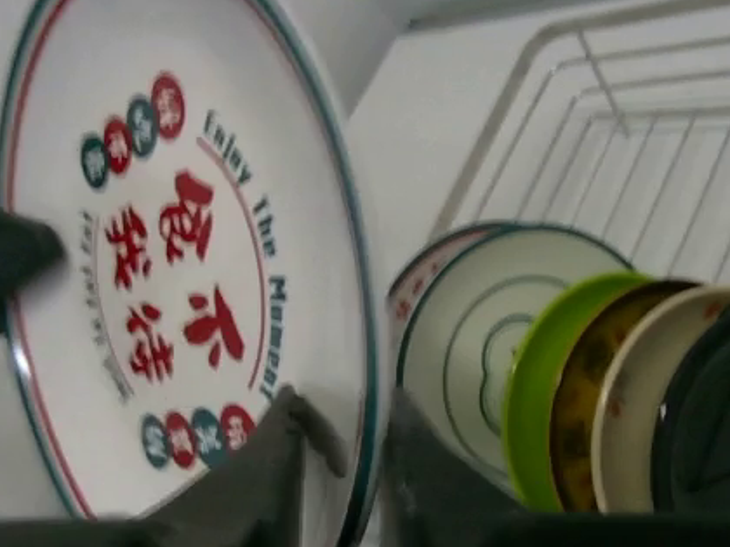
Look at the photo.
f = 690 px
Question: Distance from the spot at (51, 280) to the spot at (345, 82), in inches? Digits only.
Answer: 32.3

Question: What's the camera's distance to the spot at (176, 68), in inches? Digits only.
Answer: 6.4

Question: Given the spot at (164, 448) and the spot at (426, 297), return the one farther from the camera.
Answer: spot at (426, 297)

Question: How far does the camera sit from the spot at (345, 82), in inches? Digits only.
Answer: 39.1

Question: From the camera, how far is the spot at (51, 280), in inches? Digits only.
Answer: 8.9

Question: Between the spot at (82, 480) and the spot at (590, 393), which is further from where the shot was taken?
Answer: spot at (590, 393)

